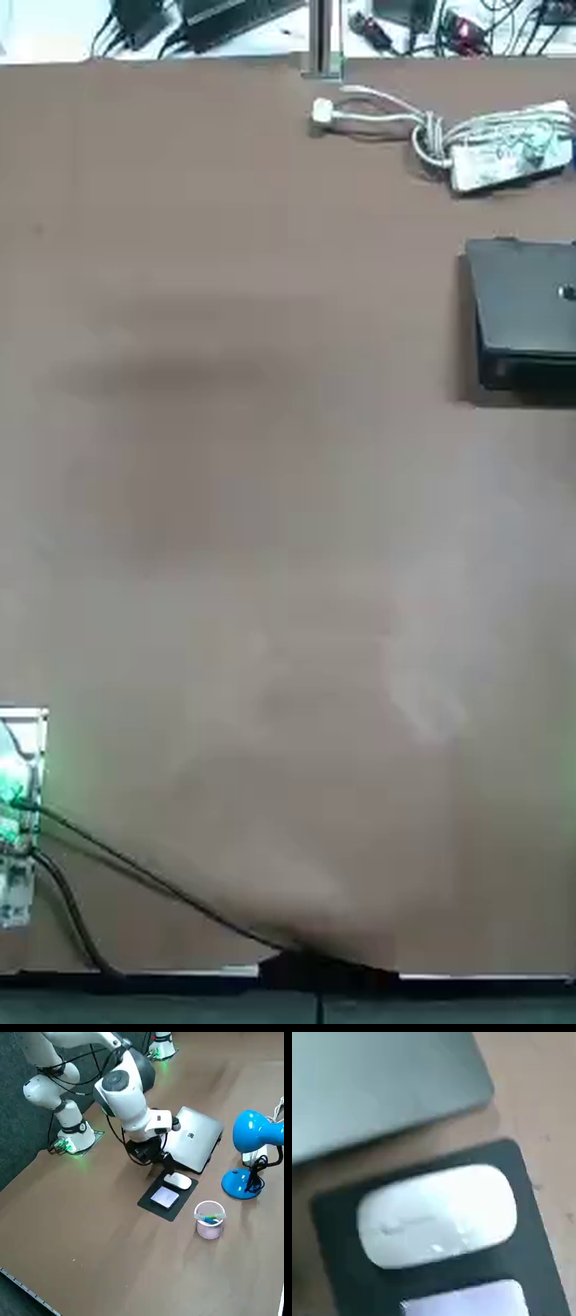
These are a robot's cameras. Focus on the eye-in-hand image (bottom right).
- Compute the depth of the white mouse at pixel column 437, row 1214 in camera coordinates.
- 0.285m
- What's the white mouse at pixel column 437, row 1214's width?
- 0.059m
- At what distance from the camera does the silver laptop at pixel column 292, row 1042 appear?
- 0.255m
